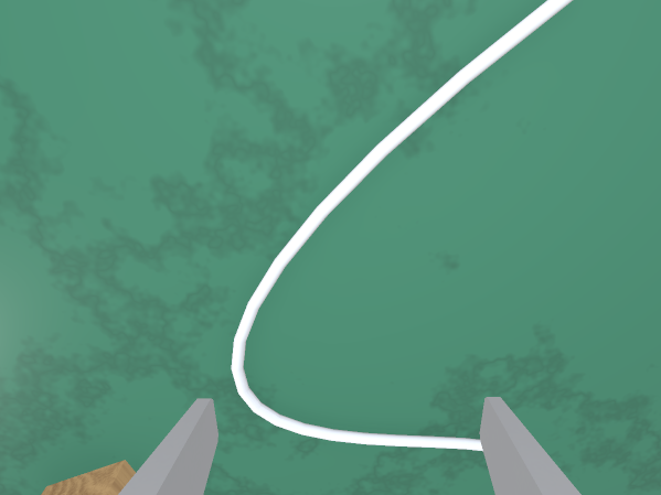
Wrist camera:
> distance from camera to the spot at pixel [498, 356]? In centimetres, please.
18.9 cm
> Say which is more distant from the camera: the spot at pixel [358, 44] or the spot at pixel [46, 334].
the spot at pixel [46, 334]
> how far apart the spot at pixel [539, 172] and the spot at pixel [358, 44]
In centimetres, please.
8.0 cm
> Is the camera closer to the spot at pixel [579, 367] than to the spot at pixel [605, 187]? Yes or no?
no
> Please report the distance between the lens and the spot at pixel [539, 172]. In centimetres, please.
15.7 cm
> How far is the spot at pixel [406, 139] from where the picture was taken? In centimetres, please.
15.3 cm
